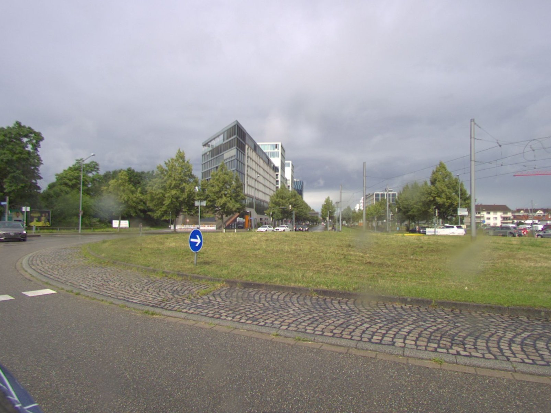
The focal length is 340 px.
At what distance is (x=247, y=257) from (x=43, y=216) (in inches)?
2330

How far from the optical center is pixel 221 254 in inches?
459

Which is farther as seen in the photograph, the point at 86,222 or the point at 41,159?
the point at 41,159

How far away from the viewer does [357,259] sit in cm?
1004

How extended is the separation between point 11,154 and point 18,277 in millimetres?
51440

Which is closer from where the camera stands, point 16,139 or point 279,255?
point 279,255

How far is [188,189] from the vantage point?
5336cm

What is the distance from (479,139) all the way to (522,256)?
15.5 meters

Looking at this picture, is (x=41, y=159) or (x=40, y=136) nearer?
(x=40, y=136)

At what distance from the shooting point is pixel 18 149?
160ft

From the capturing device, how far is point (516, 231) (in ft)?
148

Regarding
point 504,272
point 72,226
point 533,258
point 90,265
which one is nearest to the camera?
point 504,272

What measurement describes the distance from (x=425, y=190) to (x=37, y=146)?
7079cm

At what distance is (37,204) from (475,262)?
205 feet

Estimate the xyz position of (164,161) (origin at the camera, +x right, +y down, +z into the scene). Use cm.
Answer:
(-1862, -723, 5733)

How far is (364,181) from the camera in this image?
41.8m

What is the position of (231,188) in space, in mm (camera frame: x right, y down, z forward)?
(-7772, -3139, 60799)

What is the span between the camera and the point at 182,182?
55314 mm

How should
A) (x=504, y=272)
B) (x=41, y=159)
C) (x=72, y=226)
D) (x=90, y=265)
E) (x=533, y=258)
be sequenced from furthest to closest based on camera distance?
(x=41, y=159) > (x=72, y=226) > (x=533, y=258) > (x=90, y=265) > (x=504, y=272)

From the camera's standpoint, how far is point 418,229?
55460 millimetres

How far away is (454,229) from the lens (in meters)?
51.9

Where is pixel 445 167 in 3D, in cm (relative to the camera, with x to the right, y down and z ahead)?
(3578, -801, 7217)

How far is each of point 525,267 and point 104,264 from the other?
11.7m
